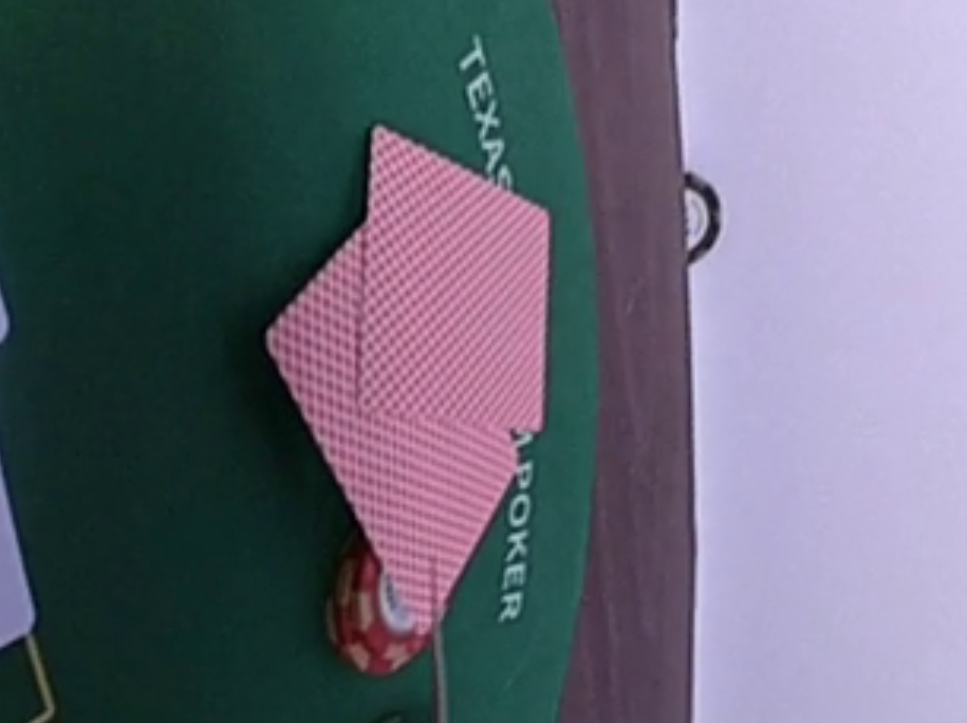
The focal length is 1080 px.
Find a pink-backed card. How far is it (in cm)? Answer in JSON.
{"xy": [451, 242], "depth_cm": 25.7}
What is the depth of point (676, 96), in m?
0.382
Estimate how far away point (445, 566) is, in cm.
26.0
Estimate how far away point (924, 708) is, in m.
0.467
